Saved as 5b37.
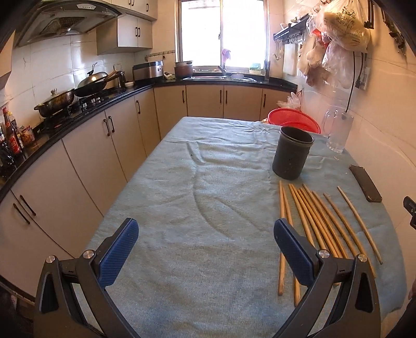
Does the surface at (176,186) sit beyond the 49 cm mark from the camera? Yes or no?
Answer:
No.
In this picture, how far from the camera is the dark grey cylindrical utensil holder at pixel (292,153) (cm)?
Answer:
~29.6 cm.
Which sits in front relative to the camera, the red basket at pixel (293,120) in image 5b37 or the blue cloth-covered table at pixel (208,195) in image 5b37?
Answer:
The blue cloth-covered table.
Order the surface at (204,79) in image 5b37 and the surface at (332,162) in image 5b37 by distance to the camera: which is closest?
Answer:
The surface at (332,162) in image 5b37.
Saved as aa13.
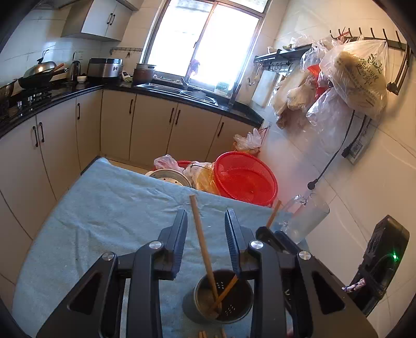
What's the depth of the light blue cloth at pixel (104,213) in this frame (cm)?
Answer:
~28.8 cm.
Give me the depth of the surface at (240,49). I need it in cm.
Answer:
~134.6 cm.
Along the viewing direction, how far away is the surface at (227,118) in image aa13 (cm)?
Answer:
~123.1 cm.
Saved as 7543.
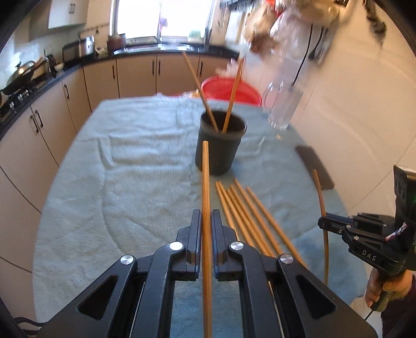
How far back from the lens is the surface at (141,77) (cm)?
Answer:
~113.6 cm.
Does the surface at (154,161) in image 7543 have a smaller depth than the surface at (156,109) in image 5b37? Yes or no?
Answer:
Yes.
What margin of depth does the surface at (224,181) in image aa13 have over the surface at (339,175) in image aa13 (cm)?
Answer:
~38.8 cm.
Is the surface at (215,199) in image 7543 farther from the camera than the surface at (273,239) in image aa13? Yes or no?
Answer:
Yes.
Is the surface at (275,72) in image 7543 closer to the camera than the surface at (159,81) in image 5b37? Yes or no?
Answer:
Yes.
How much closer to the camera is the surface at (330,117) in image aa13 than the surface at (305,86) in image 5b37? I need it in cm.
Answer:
53.9 cm.
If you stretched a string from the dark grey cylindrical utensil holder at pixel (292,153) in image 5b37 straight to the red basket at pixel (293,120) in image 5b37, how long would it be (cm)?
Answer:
~80.4 cm.
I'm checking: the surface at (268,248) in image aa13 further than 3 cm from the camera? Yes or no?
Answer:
Yes.
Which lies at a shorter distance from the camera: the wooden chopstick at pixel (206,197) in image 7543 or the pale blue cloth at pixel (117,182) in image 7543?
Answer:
The wooden chopstick.
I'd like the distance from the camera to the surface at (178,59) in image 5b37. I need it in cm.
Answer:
~166.5 cm.
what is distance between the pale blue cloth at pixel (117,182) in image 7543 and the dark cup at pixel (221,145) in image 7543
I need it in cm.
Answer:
~19.5 cm.
